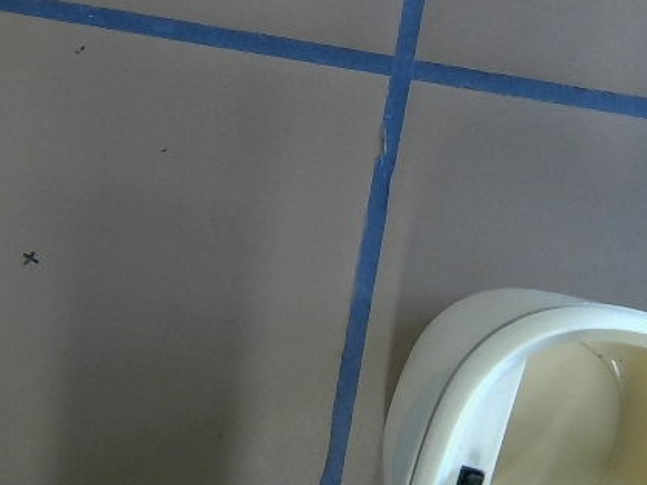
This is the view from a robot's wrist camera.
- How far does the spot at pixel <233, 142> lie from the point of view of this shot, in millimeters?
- around 357 millimeters
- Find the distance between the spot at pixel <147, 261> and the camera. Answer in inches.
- around 14.1 inches
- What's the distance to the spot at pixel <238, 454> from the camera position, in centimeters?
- around 36.2 centimeters
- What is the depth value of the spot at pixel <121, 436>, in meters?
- around 0.362 meters
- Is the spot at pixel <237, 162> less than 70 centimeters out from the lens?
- yes
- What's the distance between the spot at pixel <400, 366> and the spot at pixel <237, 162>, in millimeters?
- around 131 millimeters
